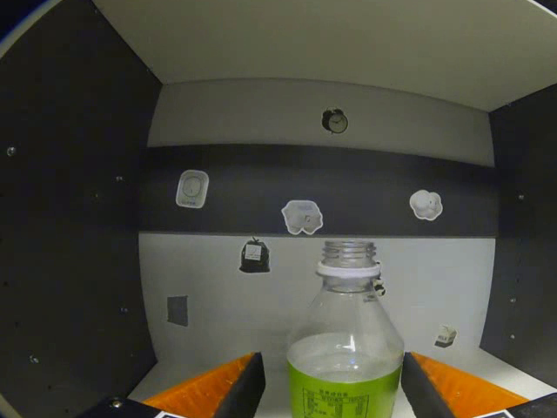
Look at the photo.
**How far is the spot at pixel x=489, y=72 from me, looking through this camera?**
22.6 cm

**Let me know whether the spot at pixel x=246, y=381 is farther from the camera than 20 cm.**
no

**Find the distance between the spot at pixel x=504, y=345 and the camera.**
24.5 cm

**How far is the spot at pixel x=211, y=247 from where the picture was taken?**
31.0 cm

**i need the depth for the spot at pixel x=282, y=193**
31.3 cm

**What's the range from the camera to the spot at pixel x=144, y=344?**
28.7 cm

